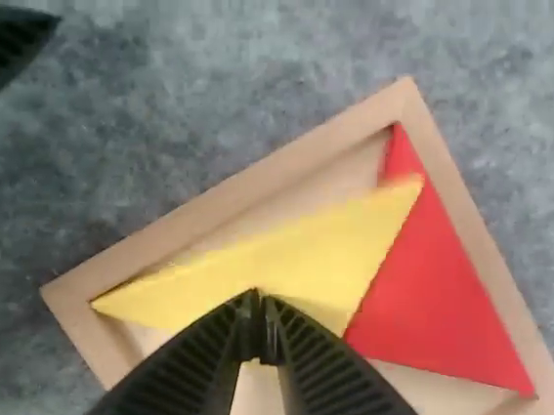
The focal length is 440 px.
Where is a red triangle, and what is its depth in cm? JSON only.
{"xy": [426, 316], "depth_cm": 13.6}
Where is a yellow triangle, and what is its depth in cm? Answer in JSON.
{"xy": [319, 261], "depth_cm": 13.2}
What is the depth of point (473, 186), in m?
0.145
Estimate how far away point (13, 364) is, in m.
0.130
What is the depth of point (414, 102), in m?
0.130
